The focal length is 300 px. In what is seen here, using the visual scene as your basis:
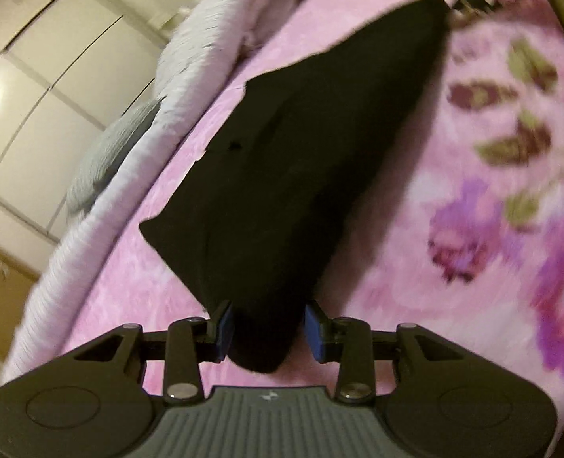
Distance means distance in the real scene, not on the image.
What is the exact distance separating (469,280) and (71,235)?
83.7 centimetres

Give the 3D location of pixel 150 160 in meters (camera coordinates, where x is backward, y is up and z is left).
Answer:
(-0.716, 0.184, 0.346)

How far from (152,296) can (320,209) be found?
279 mm

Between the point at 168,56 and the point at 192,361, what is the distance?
1.408m

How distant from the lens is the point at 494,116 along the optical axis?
151mm

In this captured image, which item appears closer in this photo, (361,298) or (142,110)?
(361,298)

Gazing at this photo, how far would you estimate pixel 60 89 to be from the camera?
1491 mm

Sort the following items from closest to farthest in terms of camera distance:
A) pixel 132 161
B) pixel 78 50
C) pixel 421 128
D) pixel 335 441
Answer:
pixel 335 441 < pixel 421 128 < pixel 132 161 < pixel 78 50

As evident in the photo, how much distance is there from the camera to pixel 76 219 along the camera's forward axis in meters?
0.869

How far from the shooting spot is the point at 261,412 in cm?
5.2

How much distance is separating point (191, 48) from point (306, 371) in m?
1.075

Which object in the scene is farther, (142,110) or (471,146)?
(142,110)

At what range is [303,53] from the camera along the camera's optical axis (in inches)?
21.04

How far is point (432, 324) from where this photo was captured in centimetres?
12.1

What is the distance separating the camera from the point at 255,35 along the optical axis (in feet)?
2.850

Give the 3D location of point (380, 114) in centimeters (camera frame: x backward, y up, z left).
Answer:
(-20.5, 8.8, -7.5)

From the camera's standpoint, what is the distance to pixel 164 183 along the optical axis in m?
0.645

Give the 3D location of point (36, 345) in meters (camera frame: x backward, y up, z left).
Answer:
(-0.556, -0.320, 0.677)

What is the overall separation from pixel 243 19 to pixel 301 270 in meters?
0.977

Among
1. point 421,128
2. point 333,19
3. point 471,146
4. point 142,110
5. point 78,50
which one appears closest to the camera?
point 471,146

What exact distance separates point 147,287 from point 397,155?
1.201 feet

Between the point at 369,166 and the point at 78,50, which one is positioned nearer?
the point at 369,166

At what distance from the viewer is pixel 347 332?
0.092m
